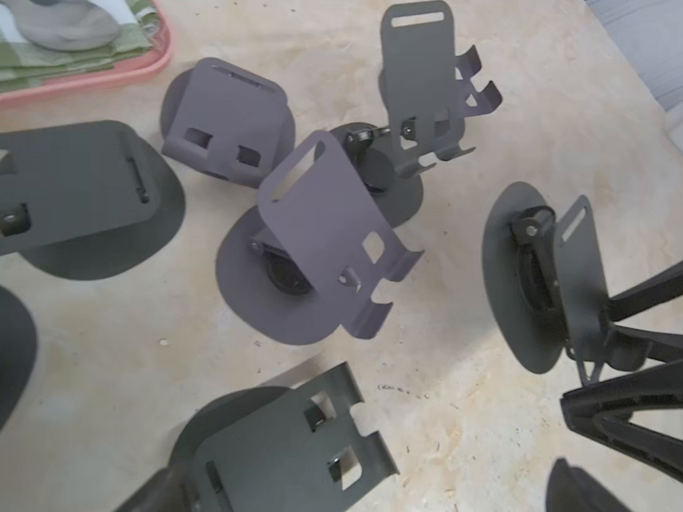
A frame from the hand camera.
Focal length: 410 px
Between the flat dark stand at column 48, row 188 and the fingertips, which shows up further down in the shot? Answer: The fingertips are further down in the shot.
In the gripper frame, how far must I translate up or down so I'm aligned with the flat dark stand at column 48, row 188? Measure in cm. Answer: The up/down offset of the flat dark stand at column 48, row 188 from the tool axis, in the end effector's frame, is 2.5 centimeters up.
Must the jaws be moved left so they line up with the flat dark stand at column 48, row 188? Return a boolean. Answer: true
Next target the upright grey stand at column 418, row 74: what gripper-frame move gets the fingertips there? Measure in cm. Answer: Should be 3.4 centimeters right, 6.4 centimeters up and 18.4 centimeters forward.
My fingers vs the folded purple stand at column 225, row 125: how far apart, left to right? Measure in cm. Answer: My estimate is 7.8 centimeters left.
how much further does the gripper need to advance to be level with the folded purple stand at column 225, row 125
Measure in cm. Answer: About 18.5 centimeters.
